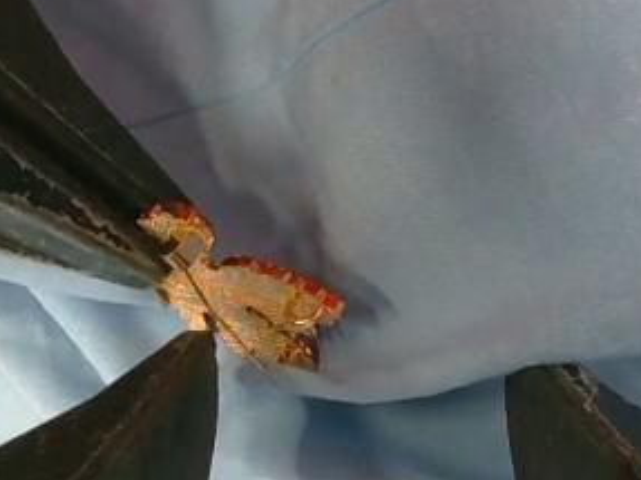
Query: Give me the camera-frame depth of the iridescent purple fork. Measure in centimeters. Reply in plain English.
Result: There isn't an iridescent purple fork in this view.
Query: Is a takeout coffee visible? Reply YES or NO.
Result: NO
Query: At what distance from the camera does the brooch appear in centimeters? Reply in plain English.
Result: It's about 15.3 cm away.
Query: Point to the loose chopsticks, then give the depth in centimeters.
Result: I'd need a view that shows the loose chopsticks, and this one doesn't.
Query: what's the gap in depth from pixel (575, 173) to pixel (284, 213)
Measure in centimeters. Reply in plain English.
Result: 3.5 cm more distance.
